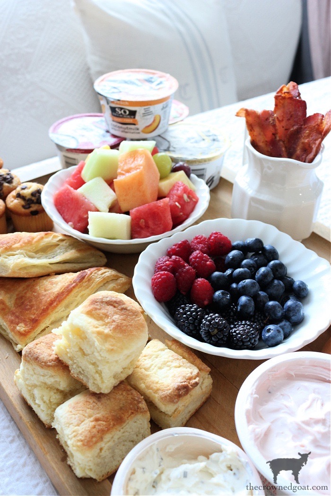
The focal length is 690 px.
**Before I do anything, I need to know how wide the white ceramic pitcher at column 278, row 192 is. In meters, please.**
about 0.094 m

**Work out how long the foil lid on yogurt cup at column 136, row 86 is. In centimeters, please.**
about 9.5 cm

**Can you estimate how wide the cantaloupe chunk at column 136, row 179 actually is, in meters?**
about 0.043 m

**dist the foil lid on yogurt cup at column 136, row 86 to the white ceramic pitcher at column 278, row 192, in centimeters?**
about 22.9 cm

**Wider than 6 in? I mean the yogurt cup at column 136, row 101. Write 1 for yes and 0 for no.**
0

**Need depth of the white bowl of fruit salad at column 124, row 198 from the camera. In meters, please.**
about 0.669 m

